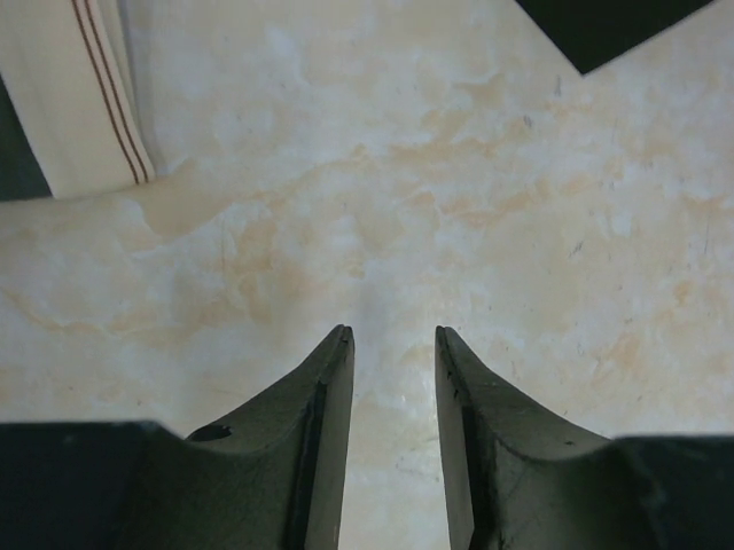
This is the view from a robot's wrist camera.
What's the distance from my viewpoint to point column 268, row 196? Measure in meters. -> 0.212 meters
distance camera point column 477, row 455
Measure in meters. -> 0.087 meters
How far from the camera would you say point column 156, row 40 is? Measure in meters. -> 0.201 meters
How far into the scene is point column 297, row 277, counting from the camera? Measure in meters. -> 0.215 meters
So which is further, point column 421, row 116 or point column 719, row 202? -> point column 719, row 202
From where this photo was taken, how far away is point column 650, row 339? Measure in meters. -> 0.258 meters
